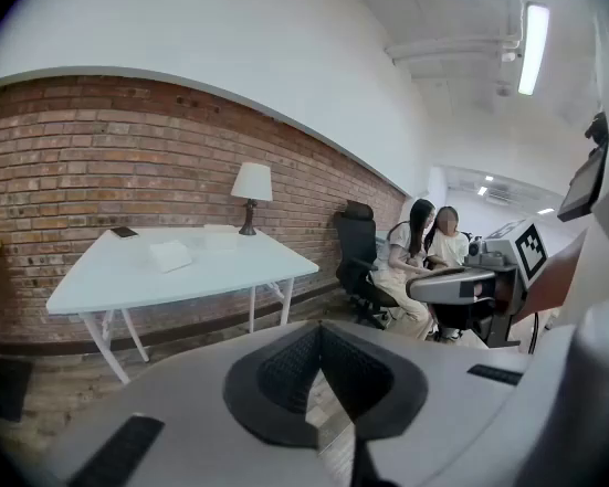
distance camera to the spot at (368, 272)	122.7 cm
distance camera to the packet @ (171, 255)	40.0 cm
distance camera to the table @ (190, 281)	39.6 cm
